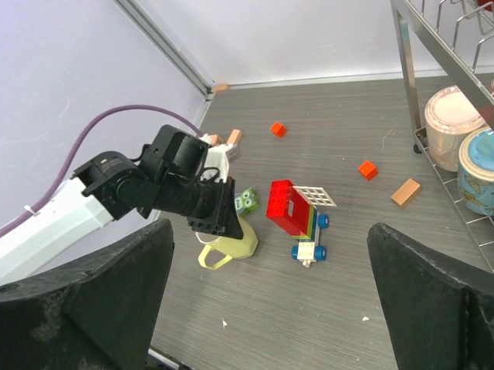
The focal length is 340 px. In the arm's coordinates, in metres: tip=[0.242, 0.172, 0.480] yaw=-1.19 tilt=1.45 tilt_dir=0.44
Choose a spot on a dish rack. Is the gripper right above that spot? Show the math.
Dish rack: pixel (420, 17)
Going straight down, the gripper lands at: (409, 346)
Gap right in the picture ≈ 0.106 m
Gap up in the picture ≈ 0.227 m
Picture right, in the arm's axes = (cos(yaw), sin(yaw)) = (cos(-1.19), sin(-1.19)) = (0.372, -0.928)
Picture up, in the arm's axes = (-sin(yaw), cos(yaw)) = (0.928, 0.372)
Move = gap right × picture right + gap up × picture up = 0.106 × (0.372, -0.928) + 0.227 × (0.928, 0.372) = (0.250, -0.014) m
New position = tip + move = (0.242, 0.172) + (0.250, -0.014) = (0.492, 0.158) m
Length of the move = √(0.250² + (-0.014)²) = 0.250 m
Lined up (within 0.02 m)? 0.250 ≥ 0.02, so no
